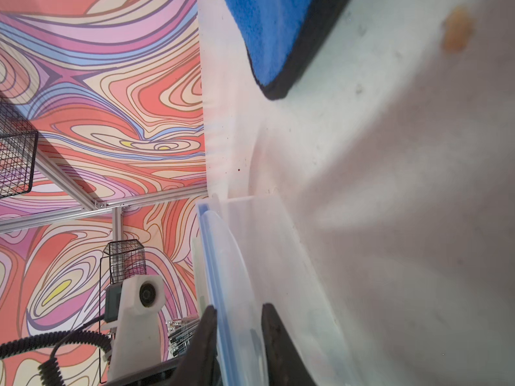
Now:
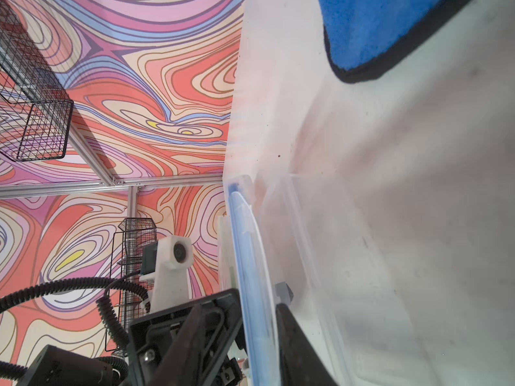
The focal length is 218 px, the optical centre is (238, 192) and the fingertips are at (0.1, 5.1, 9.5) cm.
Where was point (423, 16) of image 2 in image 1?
[297, 34]
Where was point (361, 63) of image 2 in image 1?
[270, 79]
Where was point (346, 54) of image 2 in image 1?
[262, 70]
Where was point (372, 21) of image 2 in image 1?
[272, 36]
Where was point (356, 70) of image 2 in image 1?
[270, 87]
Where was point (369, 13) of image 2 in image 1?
[270, 27]
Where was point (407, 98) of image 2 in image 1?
[316, 116]
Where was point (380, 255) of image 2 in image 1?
[319, 282]
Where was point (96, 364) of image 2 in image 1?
out of view
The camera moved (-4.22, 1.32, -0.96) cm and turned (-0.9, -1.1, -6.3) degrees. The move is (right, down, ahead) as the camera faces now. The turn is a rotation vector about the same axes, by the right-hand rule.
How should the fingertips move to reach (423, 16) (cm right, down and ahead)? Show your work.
Same point in image 1: (297, 34)
Lens distortion: small
Corrected for the turn = (297, 34) rotated by (0.9, 1.1, 6.3) degrees = (320, 36)
Shift in x = 320 - 423 = -103 px
Pixels from centre = 320 - 238 = 82 px
Depth = (focal length * move right - pixels from centre * move ahead) / shift = (218 * (-4.22) - 82 * (-0.96)) / (-103) = (-919.96 - (-78.72)) / (-103) = -841.24 / (-103) = 8.2 cm
Right of the camera ~ 7.0 cm
Down from the camera ~ -6.2 cm
Offset = (right, down, depth) - fingertips = (7.0, -6.2, 8.2) - (0.1, 5.1, 9.5) = (6.9, -11.3, -1.3) cm
Is that point where the fingertips would close? no
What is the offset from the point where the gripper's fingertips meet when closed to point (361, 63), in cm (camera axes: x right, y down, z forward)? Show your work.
Same point in image 1: (270, 79)
Lens distortion: small
Corrected for the turn = (270, 79) rotated by (0.9, 1.1, 6.3) degrees = (287, 79)
Shift in x = 287 - 361 = -74 px
Pixels from centre = 287 - 238 = 49 px
Depth = (focal length * move right - pixels from centre * move ahead) / shift = (218 * (-4.22) - 49 * (-0.96)) / (-74) = (-919.96 - (-47.04)) / (-74) = -872.92 / (-74) = 11.8 cm
Right of the camera ~ 6.7 cm
Down from the camera ~ -6.6 cm
Offset = (right, down, depth) - fingertips = (6.7, -6.6, 11.8) - (0.1, 5.1, 9.5) = (6.6, -11.7, 2.3) cm
Is that point where the fingertips would close? no
